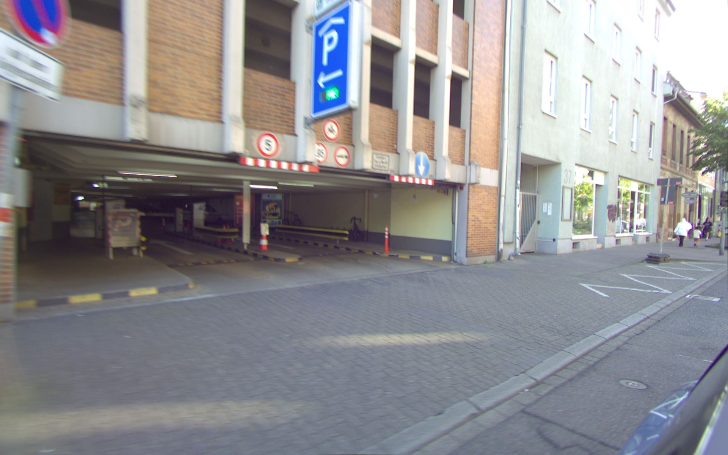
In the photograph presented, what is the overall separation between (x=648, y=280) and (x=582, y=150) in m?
6.82

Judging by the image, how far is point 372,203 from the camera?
15.2 m

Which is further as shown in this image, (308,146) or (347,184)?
(347,184)

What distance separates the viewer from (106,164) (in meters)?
9.29

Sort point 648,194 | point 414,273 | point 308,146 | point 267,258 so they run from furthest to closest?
point 648,194 > point 267,258 > point 414,273 > point 308,146

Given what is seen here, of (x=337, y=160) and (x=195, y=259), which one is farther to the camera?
(x=195, y=259)

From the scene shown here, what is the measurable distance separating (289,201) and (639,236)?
61.8ft

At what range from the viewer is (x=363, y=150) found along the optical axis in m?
7.36

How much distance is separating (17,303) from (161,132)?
8.68 ft

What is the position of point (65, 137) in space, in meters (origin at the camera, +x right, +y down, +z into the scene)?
(-3.81, -1.07, 4.87)

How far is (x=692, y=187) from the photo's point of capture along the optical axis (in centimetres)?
2863

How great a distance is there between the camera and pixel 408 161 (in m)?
8.21

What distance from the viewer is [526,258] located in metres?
11.4

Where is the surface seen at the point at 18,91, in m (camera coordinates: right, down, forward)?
(-3.93, -1.46, 4.34)

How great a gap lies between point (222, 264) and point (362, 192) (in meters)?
8.26

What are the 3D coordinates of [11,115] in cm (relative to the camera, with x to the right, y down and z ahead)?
(-390, -116, 422)

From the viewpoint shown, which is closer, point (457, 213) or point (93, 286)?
point (93, 286)

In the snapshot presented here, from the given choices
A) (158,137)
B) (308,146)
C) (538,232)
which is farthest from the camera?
(538,232)

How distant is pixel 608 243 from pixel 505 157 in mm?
9391

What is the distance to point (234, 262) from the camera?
8.56 meters

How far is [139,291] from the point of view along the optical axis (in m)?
5.61

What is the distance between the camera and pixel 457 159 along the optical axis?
9849 mm

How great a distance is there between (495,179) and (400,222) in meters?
3.39
